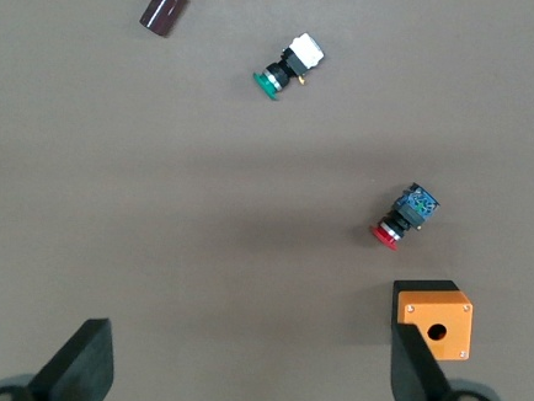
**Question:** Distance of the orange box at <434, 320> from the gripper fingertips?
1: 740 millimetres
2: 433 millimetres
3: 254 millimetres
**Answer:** 2

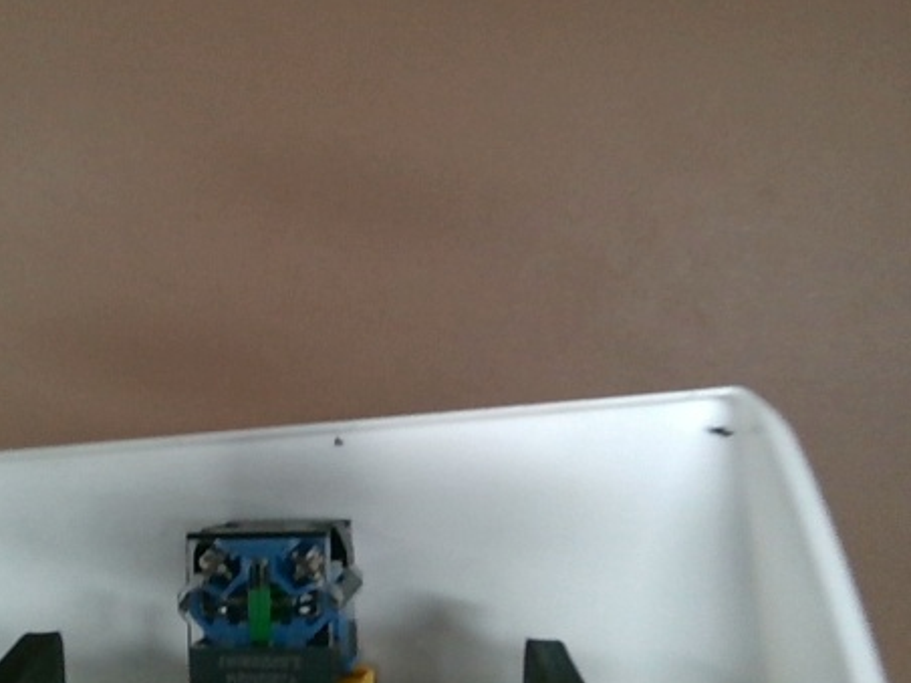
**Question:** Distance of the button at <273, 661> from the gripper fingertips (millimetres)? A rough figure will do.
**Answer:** 10 millimetres

